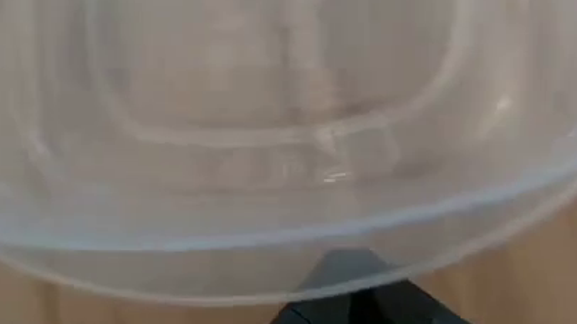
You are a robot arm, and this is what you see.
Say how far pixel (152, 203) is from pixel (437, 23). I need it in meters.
Roughly 0.097 m.
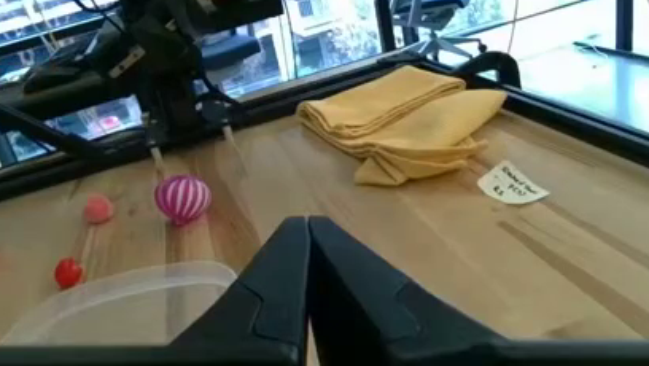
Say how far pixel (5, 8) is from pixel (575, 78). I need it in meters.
Roughly 3.753 m.
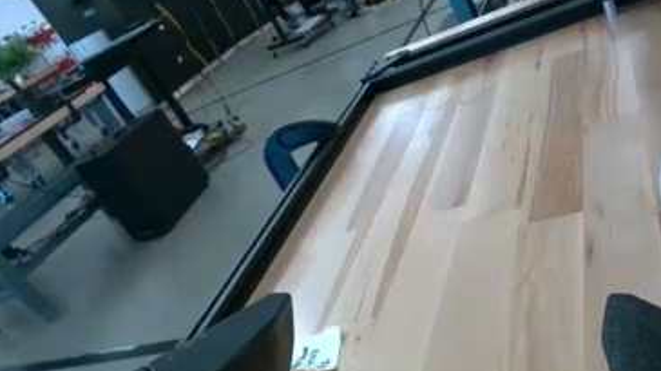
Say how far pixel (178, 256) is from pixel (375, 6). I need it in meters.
Roughly 3.211 m.
